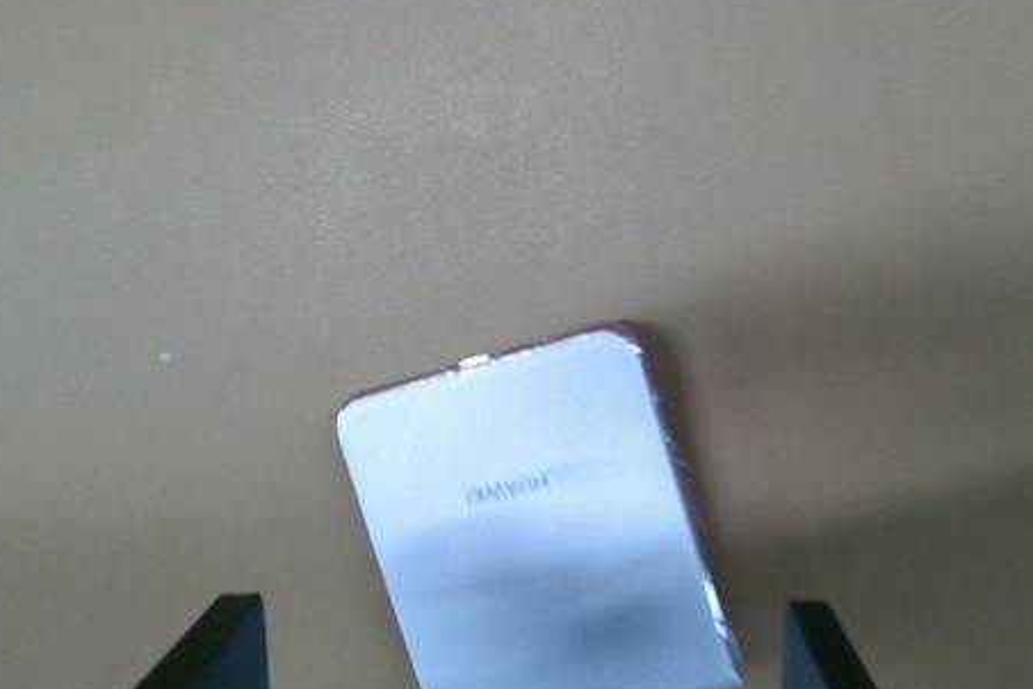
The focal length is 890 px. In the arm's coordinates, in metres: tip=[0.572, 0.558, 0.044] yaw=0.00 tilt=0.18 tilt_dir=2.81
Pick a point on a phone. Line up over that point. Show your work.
Phone: at (537, 530)
Going straight down, the gripper lands at: (566, 564)
Error right in the image ~ -0.006 m
Error up in the image ~ 0.008 m
Image right, in the arm's axes = (cos(yaw), sin(yaw)) = (cos(0.00), sin(0.00)) = (1.000, 0.000)
Image up, in the arm's axes = (-sin(yaw), cos(yaw)) = (0.000, 1.000)
Move = error right * image right + error up * image up = -0.006 * (1.000, 0.000) + 0.008 * (0.000, 1.000) = (-0.006, 0.008) m
Target = tip + move = (0.572, 0.558) + (-0.006, 0.008) = (0.566, 0.566) m
Length of the move = sqrt((-0.006)**2 + 0.008**2) = 0.010 m
Lined up already (within 0.02 m)? 0.010 < 0.02, so yes
